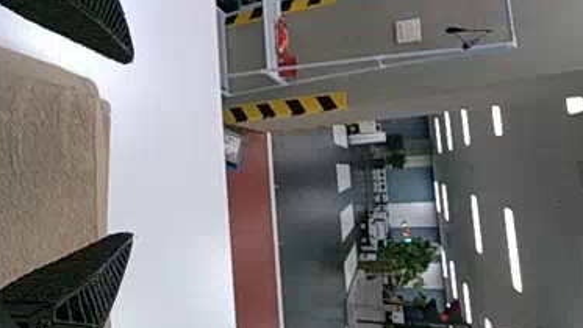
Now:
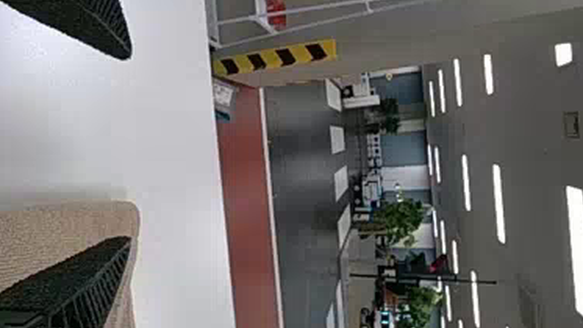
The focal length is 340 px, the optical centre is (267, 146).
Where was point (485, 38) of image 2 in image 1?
[494, 94]
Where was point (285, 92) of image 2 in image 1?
[292, 134]
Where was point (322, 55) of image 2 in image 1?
[332, 106]
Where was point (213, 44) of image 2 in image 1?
[222, 91]
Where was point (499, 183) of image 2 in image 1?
[512, 227]
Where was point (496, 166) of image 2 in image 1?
[508, 209]
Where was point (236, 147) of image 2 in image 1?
[243, 193]
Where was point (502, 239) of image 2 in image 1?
[518, 288]
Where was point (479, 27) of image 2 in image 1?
[492, 84]
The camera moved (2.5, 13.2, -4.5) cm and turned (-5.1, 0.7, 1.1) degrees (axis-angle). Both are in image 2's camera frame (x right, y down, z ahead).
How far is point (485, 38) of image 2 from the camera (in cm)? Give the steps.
Match in image 1: (494, 94)
Lens distortion: small
Corrected for the turn = (494, 94) rotated by (5.1, -0.7, -1.1) degrees = (491, 59)
Parallax in y = 59 - 38 = 21 px
Pixels from centre = 59 - 146 = -87 px
Depth = (focal length * move down - pixels from centre * move ahead) / parallax = (340 * 13.2 - (-87) * (-4.5)) / 21 = (4488 - 391.5) / 21 = 4096.5 / 21 = 195.1 cm
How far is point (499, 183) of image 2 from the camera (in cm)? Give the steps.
Match in image 1: (512, 227)
Lens distortion: small
Corrected for the turn = (512, 227) rotated by (5.1, -0.7, -1.1) degrees = (503, 191)
Parallax in y = 191 - 183 = 8 px, too small to triangulate
Estimated depth ~ 540.2 cm
